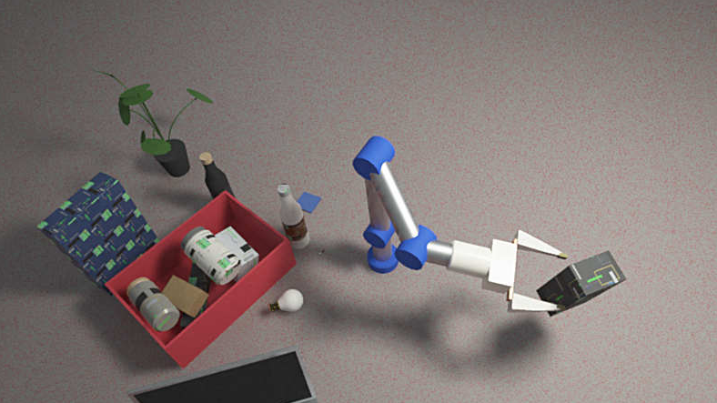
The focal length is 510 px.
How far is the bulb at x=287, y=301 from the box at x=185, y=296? 0.25 metres
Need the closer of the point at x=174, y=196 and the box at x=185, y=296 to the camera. The box at x=185, y=296
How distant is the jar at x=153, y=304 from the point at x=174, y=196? 0.48 metres
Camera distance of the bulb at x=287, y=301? 1.28 metres
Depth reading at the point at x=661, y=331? 1.21 metres
